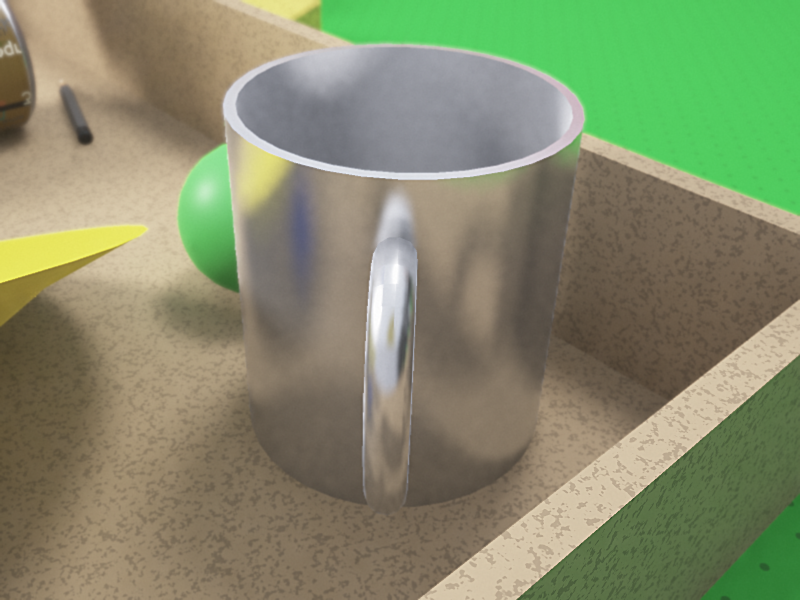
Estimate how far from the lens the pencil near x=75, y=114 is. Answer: Roughly 44.3 cm
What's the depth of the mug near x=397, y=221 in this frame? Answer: Roughly 18.9 cm
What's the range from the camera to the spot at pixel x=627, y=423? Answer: Roughly 27.1 cm
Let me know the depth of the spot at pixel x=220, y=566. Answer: Roughly 22.1 cm
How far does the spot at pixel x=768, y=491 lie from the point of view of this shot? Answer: Roughly 22.2 cm
